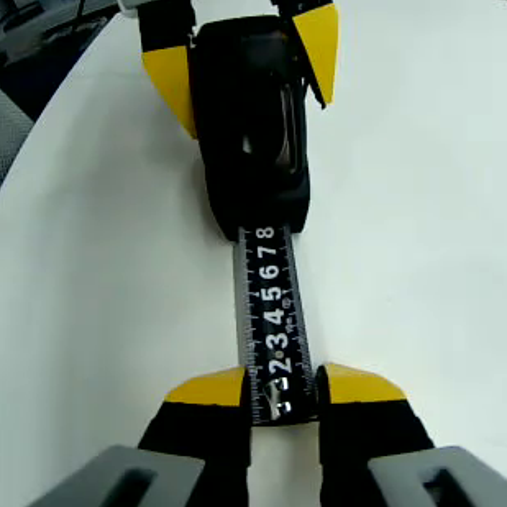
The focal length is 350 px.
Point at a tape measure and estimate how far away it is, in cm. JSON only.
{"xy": [276, 356], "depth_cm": 11.6}
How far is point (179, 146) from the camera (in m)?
0.213
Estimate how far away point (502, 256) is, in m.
0.154
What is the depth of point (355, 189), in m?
0.186
